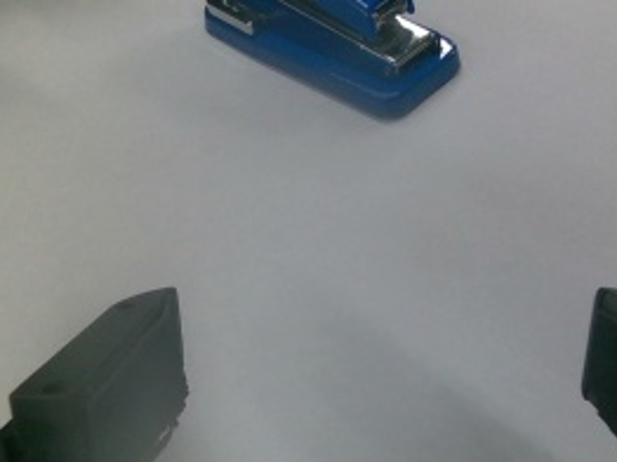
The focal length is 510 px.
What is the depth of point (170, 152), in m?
0.21
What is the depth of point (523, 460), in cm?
13.1
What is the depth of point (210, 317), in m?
0.17
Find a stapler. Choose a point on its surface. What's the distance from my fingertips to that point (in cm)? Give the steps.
Where the fingertips would meet: at (376, 322), depth ≈ 11.2 cm
Stapler: at (345, 43), depth ≈ 20.8 cm
Ahead = object depth - fingertip depth = 20.8 - 11.2 = 9.6 cm
Right of the fingertips ≈ -0.5 cm
Down from the fingertips ≈ -10.6 cm
Straight-line distance = √(ahead² + right² + down²) = √(9.6² + (-0.5)² + (-10.6)²) = 14.3 cm
